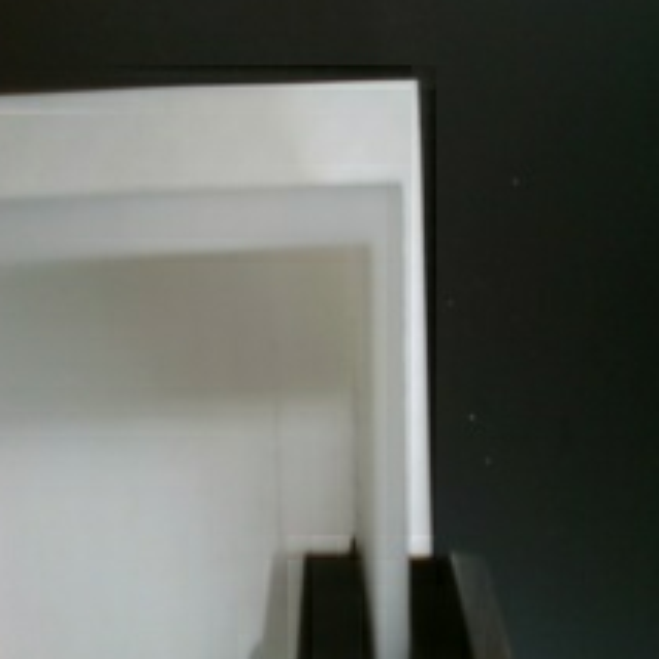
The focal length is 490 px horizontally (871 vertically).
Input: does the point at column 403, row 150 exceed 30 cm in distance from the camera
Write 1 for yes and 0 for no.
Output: 0
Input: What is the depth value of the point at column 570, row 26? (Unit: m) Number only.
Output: 0.215
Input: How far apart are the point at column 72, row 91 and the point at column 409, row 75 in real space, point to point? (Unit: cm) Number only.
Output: 12.6
